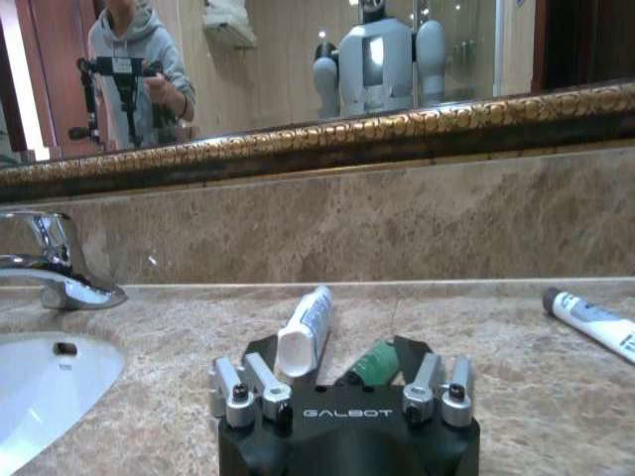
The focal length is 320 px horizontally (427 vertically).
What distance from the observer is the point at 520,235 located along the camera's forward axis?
1.380ft

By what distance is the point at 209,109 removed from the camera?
2273mm

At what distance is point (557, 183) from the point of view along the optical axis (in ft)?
1.318

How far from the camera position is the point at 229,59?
2555mm

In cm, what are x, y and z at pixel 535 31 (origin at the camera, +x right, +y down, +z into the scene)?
(90.9, -67.8, 134.6)

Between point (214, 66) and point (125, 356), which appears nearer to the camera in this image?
point (125, 356)

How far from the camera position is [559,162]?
397mm

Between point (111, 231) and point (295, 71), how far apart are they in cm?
252.6

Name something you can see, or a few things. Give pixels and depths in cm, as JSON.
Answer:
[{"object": "white tube", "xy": [303, 332], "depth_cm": 27.3}]

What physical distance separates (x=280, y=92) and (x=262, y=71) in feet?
0.673

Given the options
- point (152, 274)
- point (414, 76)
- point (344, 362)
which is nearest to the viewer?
point (344, 362)

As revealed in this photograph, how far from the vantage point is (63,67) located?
80.76 inches

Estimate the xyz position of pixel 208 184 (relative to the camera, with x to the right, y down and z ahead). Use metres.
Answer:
(-0.177, -0.073, 0.517)

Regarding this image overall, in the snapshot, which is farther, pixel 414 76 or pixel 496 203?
pixel 414 76

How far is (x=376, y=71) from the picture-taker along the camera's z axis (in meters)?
1.197

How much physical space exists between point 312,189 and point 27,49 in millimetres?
2544

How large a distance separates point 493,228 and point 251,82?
2.781 metres

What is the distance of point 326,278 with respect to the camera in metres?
0.490
